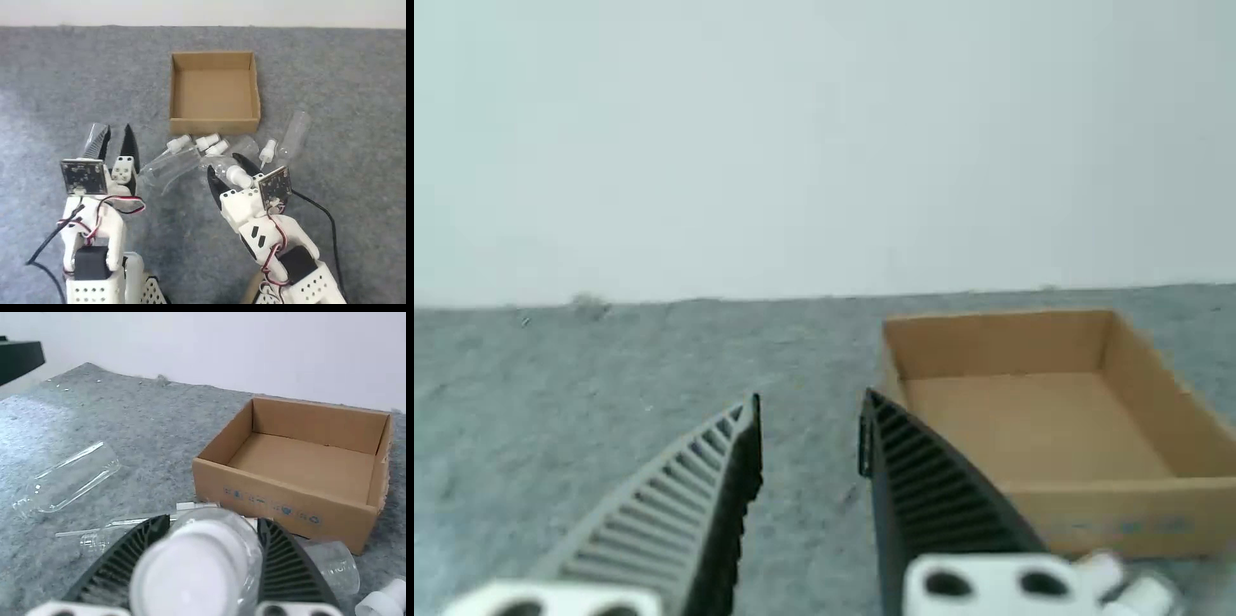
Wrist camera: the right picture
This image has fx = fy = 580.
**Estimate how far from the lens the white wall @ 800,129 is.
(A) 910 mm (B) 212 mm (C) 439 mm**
(C) 439 mm

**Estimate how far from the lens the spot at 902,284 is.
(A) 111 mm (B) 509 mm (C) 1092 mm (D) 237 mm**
(B) 509 mm

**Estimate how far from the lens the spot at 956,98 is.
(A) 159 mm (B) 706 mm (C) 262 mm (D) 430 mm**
(D) 430 mm

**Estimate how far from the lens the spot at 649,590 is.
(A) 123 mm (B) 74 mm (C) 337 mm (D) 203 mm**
(B) 74 mm

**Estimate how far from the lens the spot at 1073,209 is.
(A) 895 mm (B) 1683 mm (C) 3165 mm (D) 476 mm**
(D) 476 mm

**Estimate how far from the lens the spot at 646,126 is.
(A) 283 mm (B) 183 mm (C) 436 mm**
(C) 436 mm

